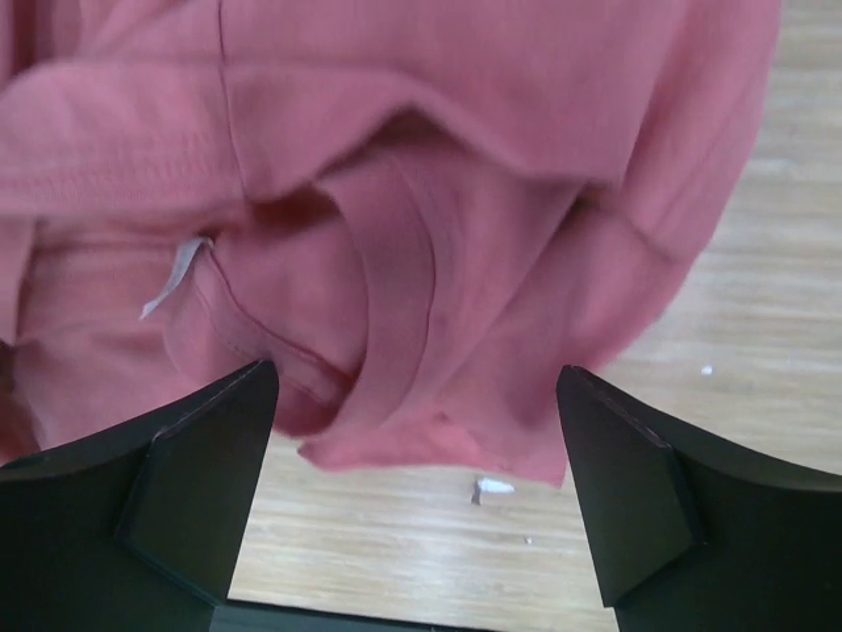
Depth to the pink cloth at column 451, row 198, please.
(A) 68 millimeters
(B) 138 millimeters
B

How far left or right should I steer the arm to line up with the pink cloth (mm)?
Right by 10 millimeters

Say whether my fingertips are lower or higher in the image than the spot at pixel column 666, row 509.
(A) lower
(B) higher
B

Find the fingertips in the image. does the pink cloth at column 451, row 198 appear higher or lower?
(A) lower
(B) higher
B

